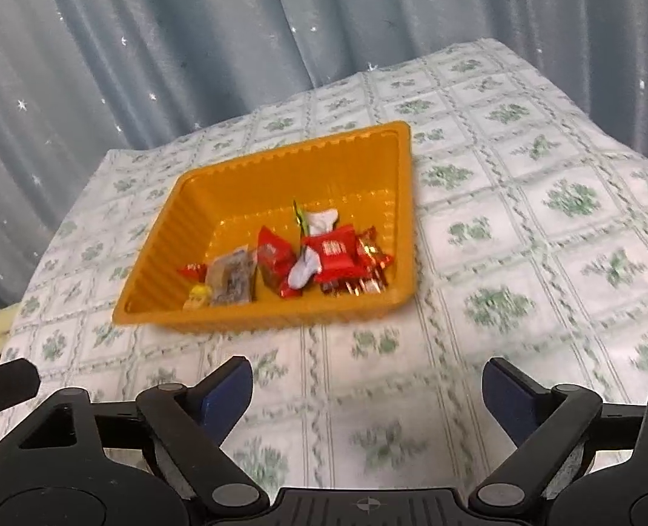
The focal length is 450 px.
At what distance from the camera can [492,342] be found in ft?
1.015

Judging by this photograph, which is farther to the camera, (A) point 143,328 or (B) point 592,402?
(A) point 143,328

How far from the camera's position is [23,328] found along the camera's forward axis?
21.44 inches

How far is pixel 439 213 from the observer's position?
417 mm

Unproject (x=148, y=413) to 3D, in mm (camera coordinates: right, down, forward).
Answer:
(-35, 30, 82)

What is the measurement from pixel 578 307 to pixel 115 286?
50.0 centimetres

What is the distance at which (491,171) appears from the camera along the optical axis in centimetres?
43.2

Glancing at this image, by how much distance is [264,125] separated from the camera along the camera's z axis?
69.8 centimetres

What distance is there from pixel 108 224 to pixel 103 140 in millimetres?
282

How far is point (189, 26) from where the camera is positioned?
729mm

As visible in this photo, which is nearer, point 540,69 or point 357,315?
point 357,315

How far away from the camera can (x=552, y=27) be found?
727 mm

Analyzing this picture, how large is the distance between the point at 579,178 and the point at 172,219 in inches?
16.43

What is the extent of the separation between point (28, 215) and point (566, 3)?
1253mm

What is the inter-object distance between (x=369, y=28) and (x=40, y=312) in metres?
0.711

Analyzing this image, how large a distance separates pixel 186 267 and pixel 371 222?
0.638 ft

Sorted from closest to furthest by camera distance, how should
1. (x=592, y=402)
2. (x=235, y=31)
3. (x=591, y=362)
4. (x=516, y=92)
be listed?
(x=592, y=402), (x=591, y=362), (x=516, y=92), (x=235, y=31)

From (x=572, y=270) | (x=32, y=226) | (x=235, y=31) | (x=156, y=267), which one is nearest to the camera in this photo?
(x=572, y=270)

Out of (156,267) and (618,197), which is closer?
(618,197)

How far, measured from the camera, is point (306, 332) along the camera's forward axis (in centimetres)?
38.1

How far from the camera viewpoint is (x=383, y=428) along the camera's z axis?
0.972 feet

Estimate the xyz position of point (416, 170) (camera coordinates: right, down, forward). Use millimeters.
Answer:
(100, -100, 477)

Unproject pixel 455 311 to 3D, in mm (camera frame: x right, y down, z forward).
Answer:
(102, 38, 340)
